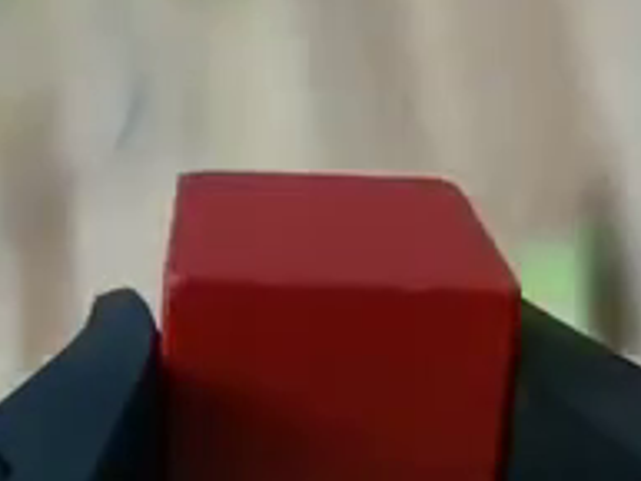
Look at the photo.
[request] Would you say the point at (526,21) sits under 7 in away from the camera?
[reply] no
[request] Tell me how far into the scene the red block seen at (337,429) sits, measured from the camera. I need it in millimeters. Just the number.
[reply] 95
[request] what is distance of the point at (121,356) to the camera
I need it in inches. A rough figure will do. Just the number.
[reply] 3
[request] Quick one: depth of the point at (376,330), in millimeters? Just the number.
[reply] 91
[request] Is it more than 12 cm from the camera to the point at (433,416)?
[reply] no
